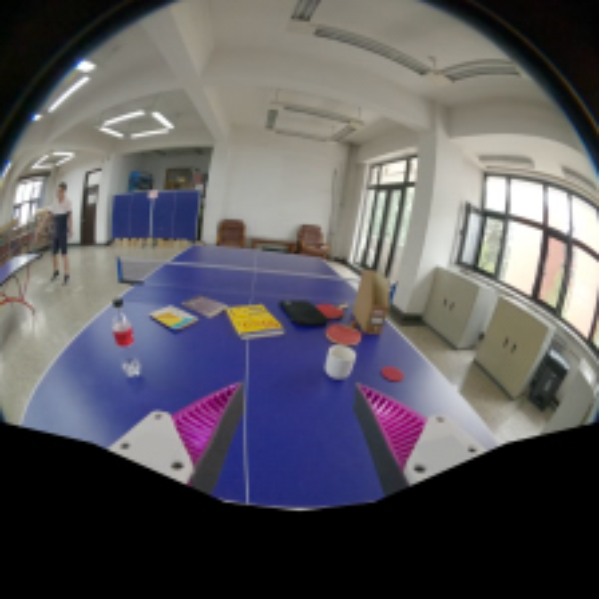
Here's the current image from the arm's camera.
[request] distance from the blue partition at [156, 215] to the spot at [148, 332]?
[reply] 620 centimeters.
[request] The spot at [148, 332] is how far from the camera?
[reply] 78 centimeters.
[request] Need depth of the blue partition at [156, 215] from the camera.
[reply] 533 centimeters.
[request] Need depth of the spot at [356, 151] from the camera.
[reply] 566 centimeters.
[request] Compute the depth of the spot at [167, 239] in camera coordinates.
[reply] 565 centimeters.
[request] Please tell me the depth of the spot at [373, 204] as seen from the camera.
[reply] 546 centimeters.
